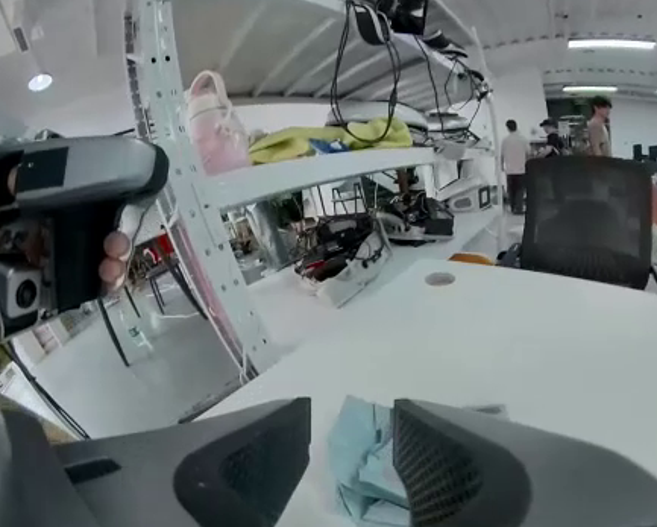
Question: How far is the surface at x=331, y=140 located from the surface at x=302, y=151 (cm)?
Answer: 10.1

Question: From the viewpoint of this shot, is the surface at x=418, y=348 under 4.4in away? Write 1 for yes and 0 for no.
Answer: 0

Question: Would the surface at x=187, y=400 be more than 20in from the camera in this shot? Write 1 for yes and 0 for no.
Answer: 1

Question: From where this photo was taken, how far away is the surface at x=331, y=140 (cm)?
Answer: 63.4

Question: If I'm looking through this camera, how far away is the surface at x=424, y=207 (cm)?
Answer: 119.4

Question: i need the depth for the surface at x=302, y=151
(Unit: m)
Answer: 0.597

